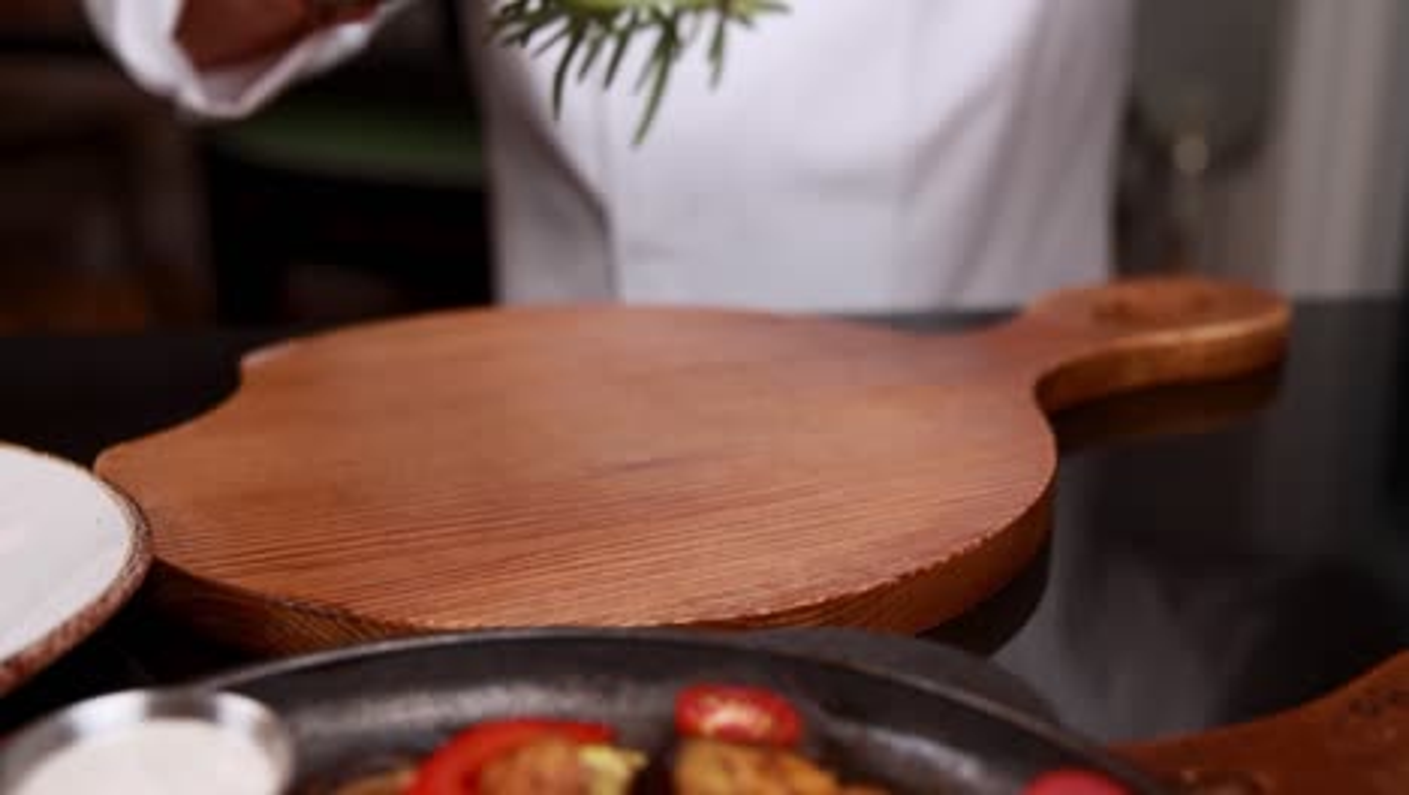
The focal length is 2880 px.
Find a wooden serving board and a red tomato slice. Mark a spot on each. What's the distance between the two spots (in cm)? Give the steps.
Wooden serving board: pixel (648, 462), depth ≈ 95.6 cm
Red tomato slice: pixel (736, 715), depth ≈ 71.8 cm
Difference across the image ≈ 6.3 cm
Depth difference = 95.6 - 71.8 = 23.8 cm
Straight-line distance = sqrt(difference across the image^2 + depth difference^2) = sqrt(6.3^2 + 23.8^2) = 24.6 cm
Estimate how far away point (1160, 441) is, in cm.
107.1
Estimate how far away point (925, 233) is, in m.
1.384
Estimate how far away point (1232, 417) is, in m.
1.103
